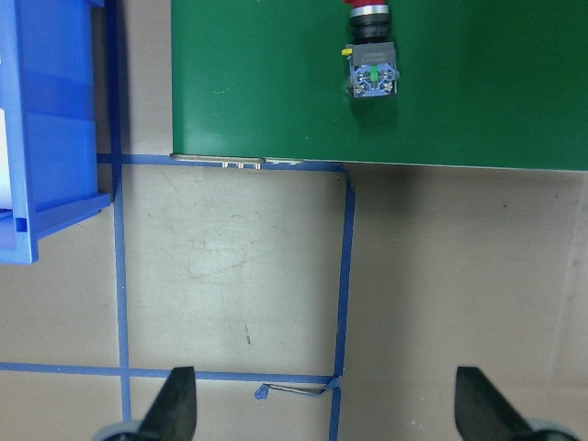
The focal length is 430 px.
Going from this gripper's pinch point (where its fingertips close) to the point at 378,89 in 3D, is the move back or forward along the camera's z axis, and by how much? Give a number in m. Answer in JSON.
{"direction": "forward", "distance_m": 0.169}

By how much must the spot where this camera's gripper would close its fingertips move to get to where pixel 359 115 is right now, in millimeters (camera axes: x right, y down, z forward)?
(40, -146, 193)

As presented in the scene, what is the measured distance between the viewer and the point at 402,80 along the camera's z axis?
1.144 feet

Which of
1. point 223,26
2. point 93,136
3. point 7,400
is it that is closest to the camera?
point 223,26

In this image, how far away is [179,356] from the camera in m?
0.47

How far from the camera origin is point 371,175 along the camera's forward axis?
1.424 ft

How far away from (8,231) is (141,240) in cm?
12.5

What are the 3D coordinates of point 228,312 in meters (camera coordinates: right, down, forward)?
(-0.074, 0.098, 0.463)

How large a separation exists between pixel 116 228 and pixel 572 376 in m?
0.53

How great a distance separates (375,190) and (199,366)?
27.3 centimetres

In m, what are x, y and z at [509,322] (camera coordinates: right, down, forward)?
(0.233, 0.110, 0.465)

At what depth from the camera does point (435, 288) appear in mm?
457

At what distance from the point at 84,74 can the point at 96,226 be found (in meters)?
0.15

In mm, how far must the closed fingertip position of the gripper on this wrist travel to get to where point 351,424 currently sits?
377

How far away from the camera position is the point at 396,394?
0.48 meters

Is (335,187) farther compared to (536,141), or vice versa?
(335,187)

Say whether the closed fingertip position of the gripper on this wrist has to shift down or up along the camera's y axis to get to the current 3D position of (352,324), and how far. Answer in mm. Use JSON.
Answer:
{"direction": "down", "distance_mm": 55}

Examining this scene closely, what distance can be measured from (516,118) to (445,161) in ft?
0.22

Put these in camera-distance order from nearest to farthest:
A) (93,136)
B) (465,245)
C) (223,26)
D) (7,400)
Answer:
(223,26) < (93,136) < (465,245) < (7,400)

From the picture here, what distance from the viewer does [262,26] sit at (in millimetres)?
341

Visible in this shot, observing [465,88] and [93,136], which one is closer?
[465,88]

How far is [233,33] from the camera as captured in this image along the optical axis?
34.2 cm

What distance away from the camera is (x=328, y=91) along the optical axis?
0.35 meters

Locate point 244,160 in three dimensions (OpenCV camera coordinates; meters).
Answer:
(-0.044, -0.052, 0.361)

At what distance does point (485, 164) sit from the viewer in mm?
361

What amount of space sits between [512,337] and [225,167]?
361 millimetres
